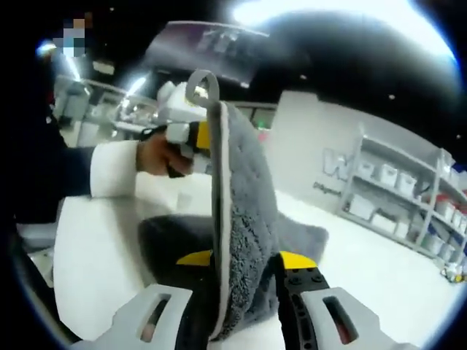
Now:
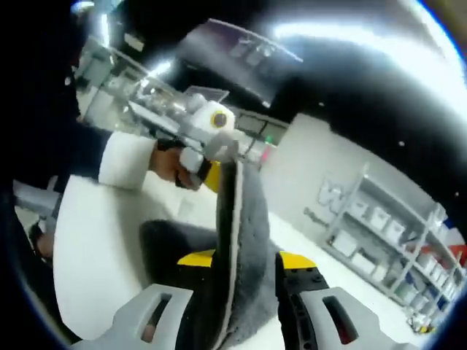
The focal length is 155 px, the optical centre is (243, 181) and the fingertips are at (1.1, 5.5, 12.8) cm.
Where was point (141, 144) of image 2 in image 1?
[124, 146]
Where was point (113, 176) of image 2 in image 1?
[104, 187]
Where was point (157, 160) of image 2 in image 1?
[143, 153]
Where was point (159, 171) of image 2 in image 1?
[148, 167]
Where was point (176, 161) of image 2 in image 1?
[163, 147]
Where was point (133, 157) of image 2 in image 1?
[119, 162]
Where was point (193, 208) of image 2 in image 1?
[191, 200]
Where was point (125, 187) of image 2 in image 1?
[117, 194]
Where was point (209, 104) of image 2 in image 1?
[181, 86]
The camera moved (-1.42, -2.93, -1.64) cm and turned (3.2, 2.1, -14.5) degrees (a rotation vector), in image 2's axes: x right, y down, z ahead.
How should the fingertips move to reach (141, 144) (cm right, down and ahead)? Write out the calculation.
Same point in image 1: (124, 146)
Lens distortion: too large to triangulate
Depth by eye ≈ 21.7 cm
Right of the camera ≈ -17.3 cm
Down from the camera ≈ -6.5 cm
Offset = (right, down, depth) - fingertips = (-17.3, -6.5, 21.7) - (1.1, 5.5, 12.8) = (-18.4, -12.0, 8.9) cm
Between the fingers? no
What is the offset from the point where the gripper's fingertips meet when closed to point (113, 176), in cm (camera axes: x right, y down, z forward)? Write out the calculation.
Same point in image 1: (104, 187)
Lens distortion: too large to triangulate
Depth by eye ≈ 19.1 cm
Right of the camera ≈ -21.8 cm
Down from the camera ≈ -0.8 cm
Offset = (right, down, depth) - fingertips = (-21.8, -0.8, 19.1) - (1.1, 5.5, 12.8) = (-22.9, -6.3, 6.3) cm
Between the fingers? no
